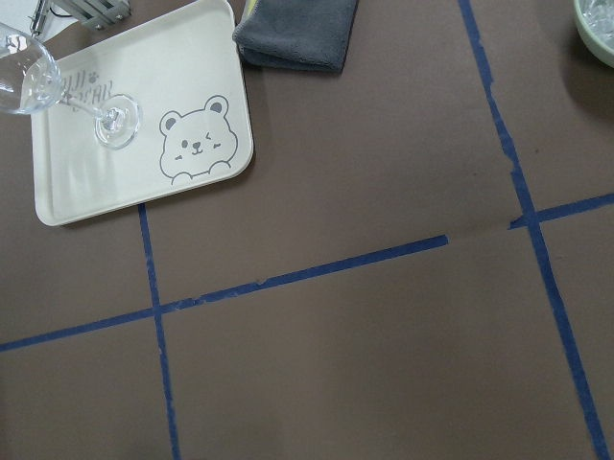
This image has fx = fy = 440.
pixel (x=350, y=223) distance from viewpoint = 43.9 centimetres
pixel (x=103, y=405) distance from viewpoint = 50.7 centimetres
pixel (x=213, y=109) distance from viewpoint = 50.7 centimetres
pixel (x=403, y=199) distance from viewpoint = 42.5 centimetres
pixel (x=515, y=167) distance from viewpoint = 39.6 centimetres
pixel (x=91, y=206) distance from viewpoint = 54.8 centimetres
